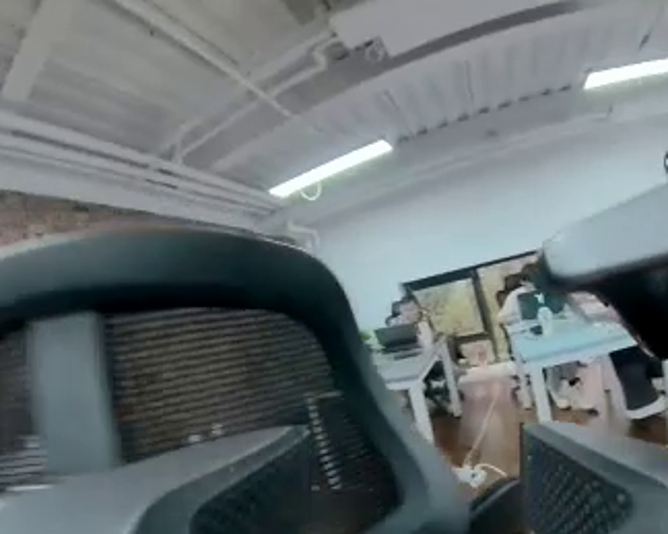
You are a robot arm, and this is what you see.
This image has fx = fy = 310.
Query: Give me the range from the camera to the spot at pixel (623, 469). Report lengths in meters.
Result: I'd say 0.058m.
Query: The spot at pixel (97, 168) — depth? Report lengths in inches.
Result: It's about 90.5in away.
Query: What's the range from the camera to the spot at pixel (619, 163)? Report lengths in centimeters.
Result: 248.6cm, roughly.
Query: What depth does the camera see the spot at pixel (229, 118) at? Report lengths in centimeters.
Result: 270.0cm or so.
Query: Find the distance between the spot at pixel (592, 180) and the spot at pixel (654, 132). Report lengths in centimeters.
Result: It comes to 104.4cm.
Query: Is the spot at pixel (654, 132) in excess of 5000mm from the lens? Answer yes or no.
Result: No
